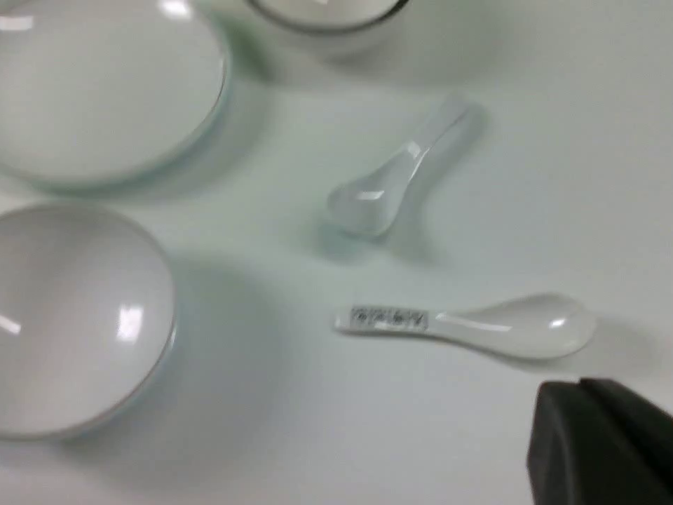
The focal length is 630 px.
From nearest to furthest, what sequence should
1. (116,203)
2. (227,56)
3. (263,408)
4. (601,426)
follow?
(601,426) → (263,408) → (116,203) → (227,56)

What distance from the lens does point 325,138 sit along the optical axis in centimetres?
42.4

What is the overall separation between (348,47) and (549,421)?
0.41 meters

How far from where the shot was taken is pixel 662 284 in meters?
0.37

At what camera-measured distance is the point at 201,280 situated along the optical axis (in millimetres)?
369

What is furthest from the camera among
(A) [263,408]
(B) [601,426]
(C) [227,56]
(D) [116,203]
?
(C) [227,56]

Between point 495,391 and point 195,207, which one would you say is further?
point 195,207

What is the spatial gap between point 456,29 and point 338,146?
0.14 meters

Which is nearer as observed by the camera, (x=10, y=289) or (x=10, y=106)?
(x=10, y=289)

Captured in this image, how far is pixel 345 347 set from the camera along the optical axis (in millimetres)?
350

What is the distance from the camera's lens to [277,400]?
0.34 metres

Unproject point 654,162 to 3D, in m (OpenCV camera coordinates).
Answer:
(0.208, -0.059, 0.416)

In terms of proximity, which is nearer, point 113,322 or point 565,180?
point 113,322

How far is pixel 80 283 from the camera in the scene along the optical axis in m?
0.36

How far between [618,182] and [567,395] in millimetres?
345

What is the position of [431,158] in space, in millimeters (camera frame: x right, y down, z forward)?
(62, -62, 416)

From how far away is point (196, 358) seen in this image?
0.35 metres

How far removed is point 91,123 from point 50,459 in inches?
8.39

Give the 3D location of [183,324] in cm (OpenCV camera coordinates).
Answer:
(-8.5, 4.0, 35.6)

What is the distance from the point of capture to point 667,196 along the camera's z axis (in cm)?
40.2

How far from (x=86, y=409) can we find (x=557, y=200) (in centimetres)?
30.0

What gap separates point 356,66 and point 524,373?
245 millimetres

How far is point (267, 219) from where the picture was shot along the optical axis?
1.282 ft
